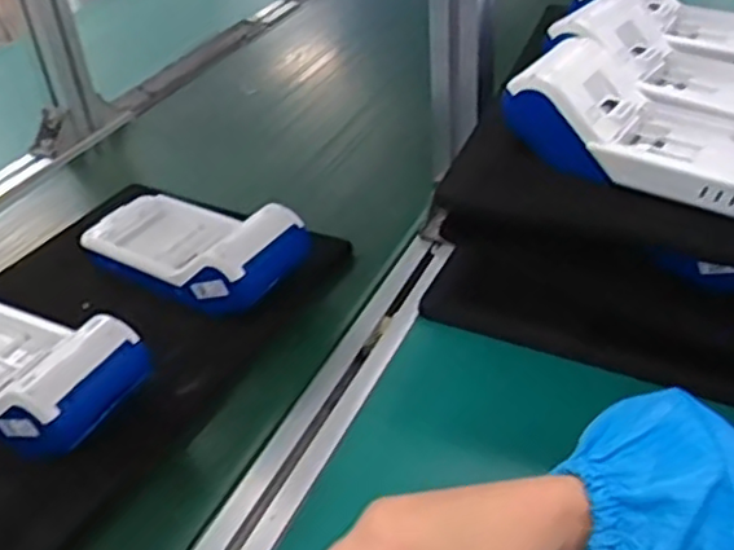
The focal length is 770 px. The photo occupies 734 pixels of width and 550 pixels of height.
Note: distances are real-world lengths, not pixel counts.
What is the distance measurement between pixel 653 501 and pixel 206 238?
0.41 metres

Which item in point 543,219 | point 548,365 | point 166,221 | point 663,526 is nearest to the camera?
point 663,526

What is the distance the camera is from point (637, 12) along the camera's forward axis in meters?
0.59

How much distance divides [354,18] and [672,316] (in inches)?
40.21

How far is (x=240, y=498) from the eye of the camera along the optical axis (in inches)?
19.05

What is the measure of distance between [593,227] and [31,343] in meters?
0.39

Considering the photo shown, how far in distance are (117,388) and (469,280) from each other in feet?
0.78

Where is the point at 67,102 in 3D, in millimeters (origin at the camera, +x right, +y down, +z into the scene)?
(-319, -184, 816)

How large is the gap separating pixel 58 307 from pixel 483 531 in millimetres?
422

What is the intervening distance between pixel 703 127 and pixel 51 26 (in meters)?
0.62

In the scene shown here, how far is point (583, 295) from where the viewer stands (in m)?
0.49

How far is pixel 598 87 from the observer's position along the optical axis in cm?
49.8

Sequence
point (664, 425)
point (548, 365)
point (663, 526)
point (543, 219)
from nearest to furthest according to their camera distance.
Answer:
point (663, 526)
point (664, 425)
point (543, 219)
point (548, 365)

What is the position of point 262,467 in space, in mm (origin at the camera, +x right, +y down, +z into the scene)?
(-67, 123, 504)

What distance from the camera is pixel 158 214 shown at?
2.148 ft

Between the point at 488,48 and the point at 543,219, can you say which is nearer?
the point at 543,219

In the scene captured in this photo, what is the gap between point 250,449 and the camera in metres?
0.51

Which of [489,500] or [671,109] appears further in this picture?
[671,109]

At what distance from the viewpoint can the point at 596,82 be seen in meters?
0.50

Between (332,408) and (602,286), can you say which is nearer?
(602,286)

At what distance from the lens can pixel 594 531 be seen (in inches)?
12.48

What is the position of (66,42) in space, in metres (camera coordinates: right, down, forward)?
(-0.309, -0.240, 0.782)

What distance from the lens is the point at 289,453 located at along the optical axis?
1.685ft
